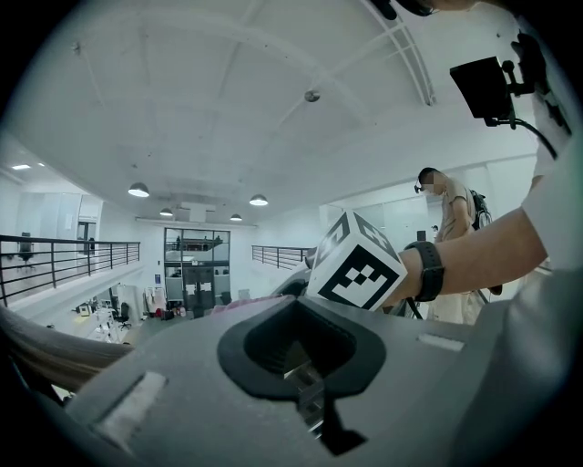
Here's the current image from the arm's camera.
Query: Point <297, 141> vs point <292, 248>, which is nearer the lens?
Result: point <297, 141>
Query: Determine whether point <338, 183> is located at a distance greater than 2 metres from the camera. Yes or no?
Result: yes
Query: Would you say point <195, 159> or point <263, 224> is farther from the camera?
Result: point <263, 224>
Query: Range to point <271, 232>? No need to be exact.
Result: 6.0 metres
